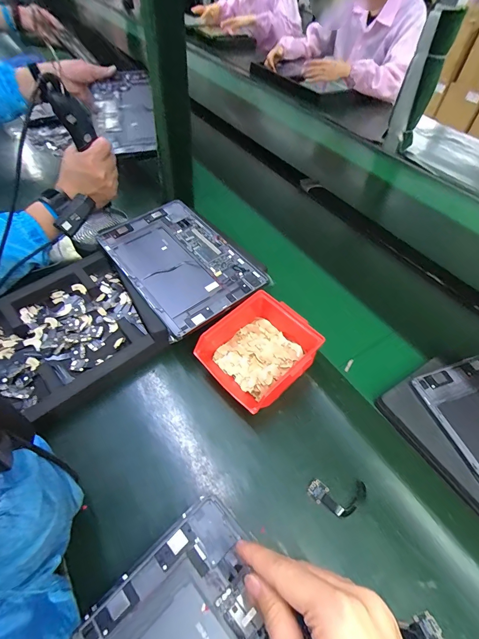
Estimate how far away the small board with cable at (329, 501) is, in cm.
37.3
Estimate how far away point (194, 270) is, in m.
0.530
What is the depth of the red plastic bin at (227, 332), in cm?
45.5
